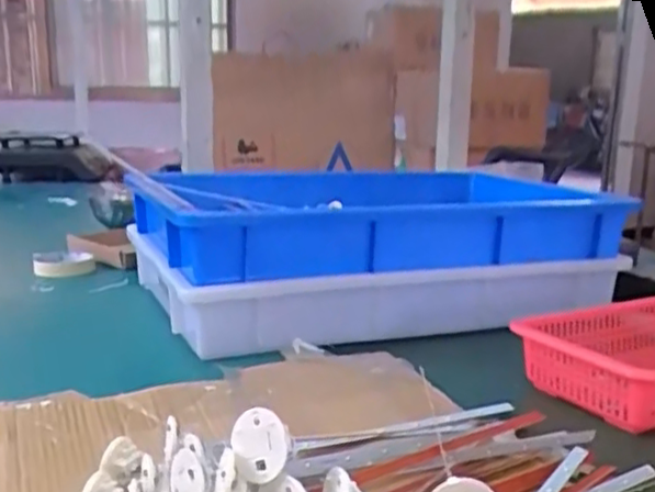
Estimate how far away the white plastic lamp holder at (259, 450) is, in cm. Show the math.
Endpoints: (259, 407), (259, 485)
Real size ~ 4.2 cm
Size in the image = 485 - 407 = 78 px
Focal length ~ 760 px
Distance from the camera = focal length * real size / size in the image = 760 * 4.2 / 78 = 40.9 cm
